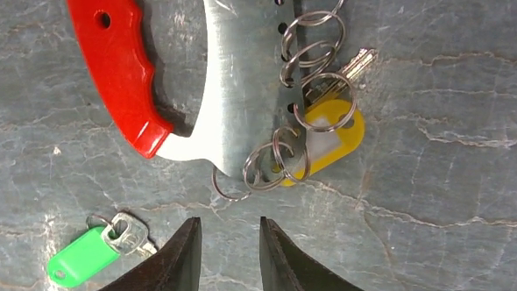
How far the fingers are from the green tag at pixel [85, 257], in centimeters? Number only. 10.1
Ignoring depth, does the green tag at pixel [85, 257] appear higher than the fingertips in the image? no
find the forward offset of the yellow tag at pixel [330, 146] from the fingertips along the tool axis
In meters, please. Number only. 0.025
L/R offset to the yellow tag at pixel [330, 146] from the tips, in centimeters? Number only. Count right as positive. 4.0
